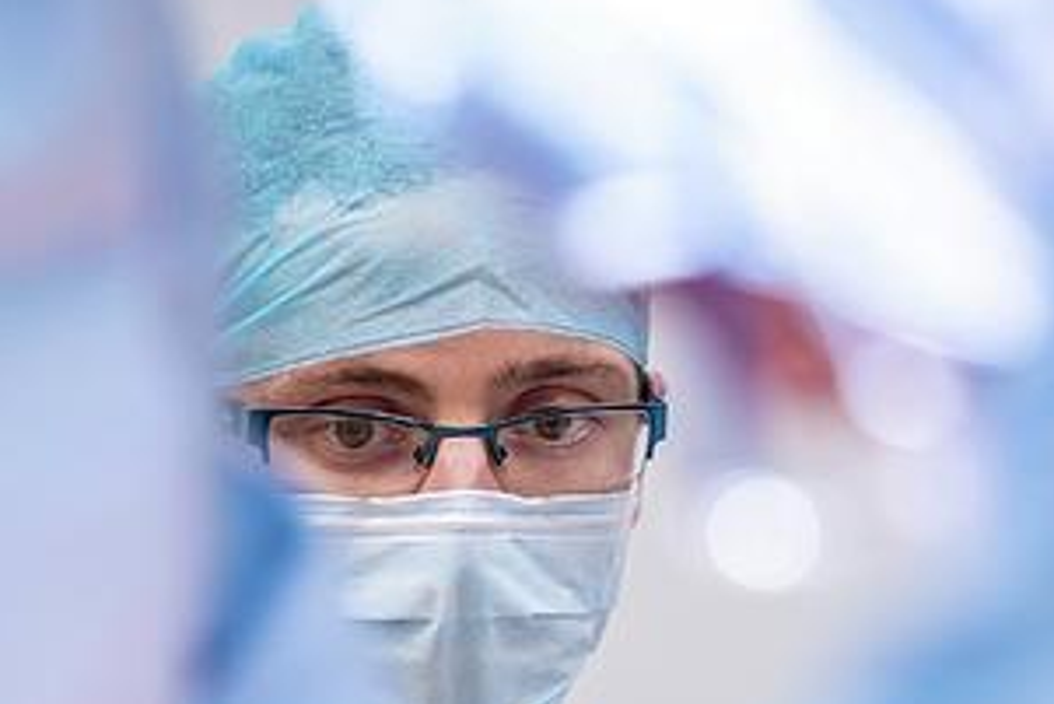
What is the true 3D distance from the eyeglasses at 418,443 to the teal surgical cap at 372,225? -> Approximately 0.08 meters
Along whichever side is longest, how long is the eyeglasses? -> Approximately 0.14 meters
